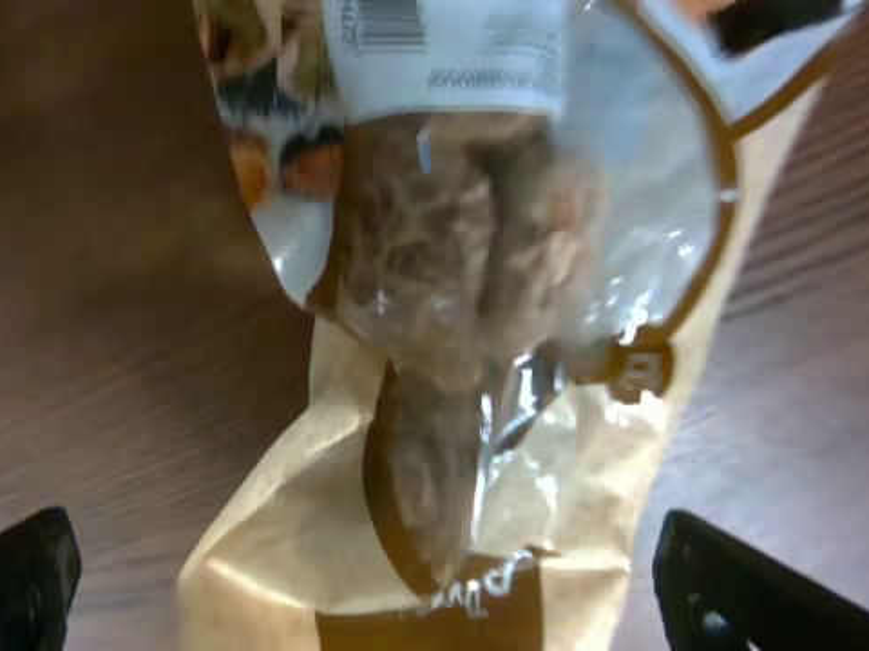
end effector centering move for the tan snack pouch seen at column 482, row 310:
0.9 inches to the right, then 1.0 inches up
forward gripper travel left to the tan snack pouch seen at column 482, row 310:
1.3 inches
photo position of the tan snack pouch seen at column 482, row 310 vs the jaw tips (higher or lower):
higher
